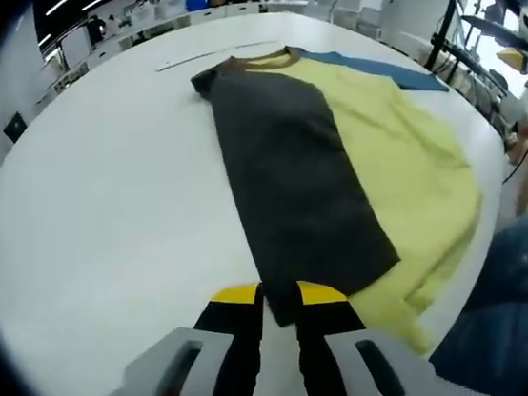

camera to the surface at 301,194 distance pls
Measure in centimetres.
14.6 cm.
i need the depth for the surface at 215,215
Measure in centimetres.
15.2 cm.
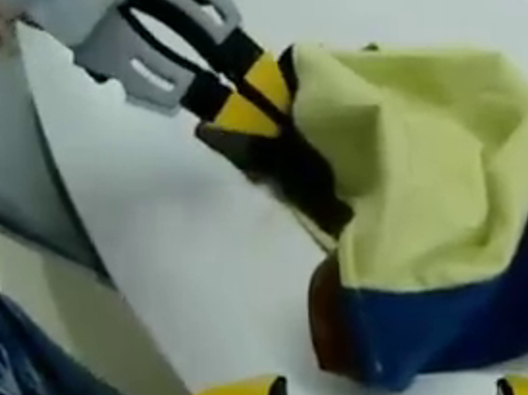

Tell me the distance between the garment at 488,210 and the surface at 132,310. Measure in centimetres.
18.9 cm.
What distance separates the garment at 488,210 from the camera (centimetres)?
14.7 cm.
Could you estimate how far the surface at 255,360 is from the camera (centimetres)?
17.5 cm.
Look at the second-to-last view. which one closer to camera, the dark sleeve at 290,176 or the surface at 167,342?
The surface at 167,342.
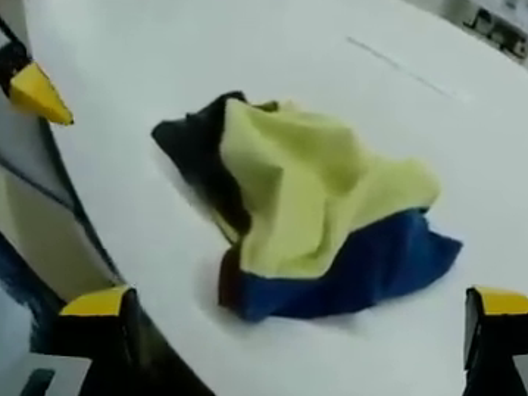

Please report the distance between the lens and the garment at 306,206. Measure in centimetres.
24.2 cm.
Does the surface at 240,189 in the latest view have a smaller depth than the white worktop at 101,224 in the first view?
No.
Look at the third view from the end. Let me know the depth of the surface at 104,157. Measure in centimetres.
19.3 cm.
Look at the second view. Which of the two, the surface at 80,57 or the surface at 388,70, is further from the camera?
The surface at 388,70.
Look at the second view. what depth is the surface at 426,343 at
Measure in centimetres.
13.2 cm.
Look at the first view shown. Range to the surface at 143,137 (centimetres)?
20.5 cm.
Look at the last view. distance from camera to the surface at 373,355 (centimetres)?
22.0 cm.
